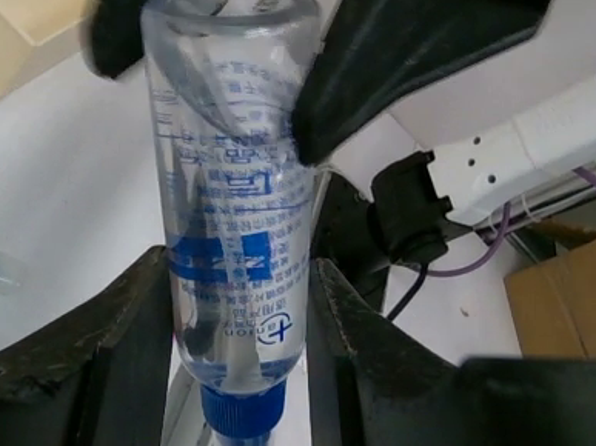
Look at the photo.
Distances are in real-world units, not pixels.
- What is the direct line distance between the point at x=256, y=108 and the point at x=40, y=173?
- 36.9 cm.
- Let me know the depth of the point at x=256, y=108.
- 10.1 cm.
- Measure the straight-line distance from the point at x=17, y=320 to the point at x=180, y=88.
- 32.3 cm.
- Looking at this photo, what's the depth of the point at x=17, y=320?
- 37.0 cm.
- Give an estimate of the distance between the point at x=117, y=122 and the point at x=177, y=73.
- 42.4 cm.
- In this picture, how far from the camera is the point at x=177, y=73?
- 9.8 cm.
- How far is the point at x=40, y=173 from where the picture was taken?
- 42.4 cm.
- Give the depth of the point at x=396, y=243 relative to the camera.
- 54.3 cm.
